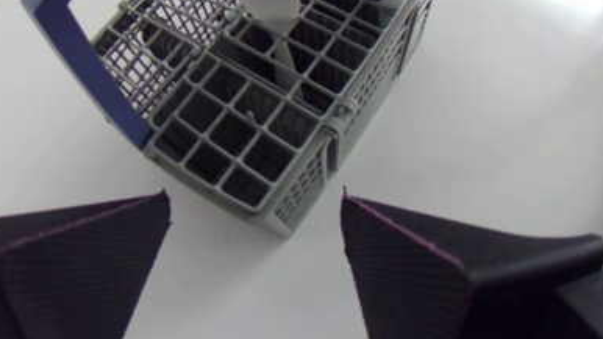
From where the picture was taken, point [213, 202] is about 0.15 m away.
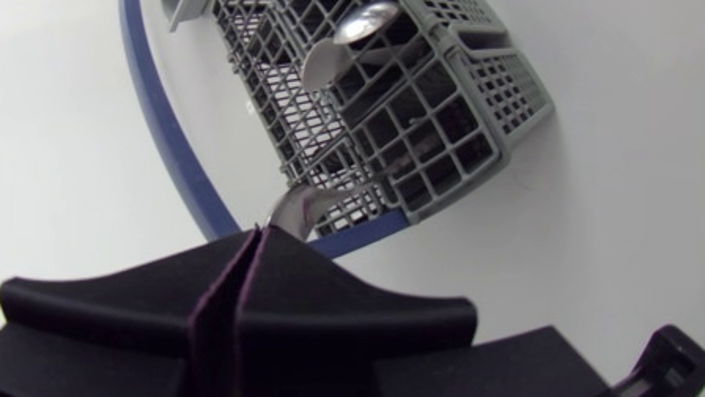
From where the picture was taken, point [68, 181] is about 0.52 m away.
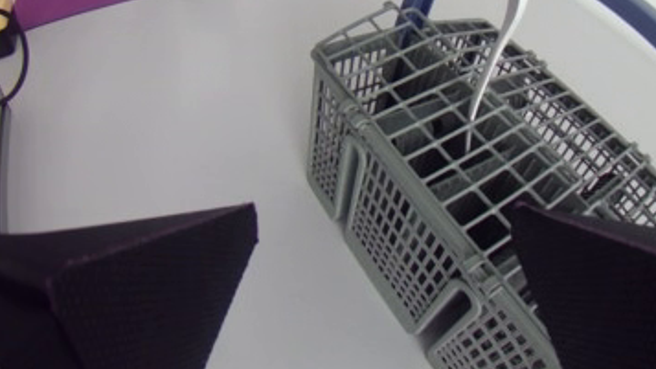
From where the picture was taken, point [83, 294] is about 0.05 m away.
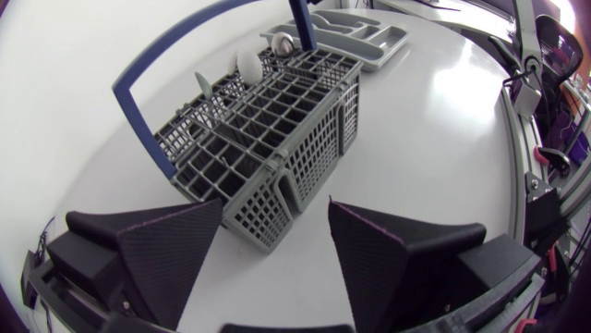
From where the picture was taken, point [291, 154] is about 0.17 m away.
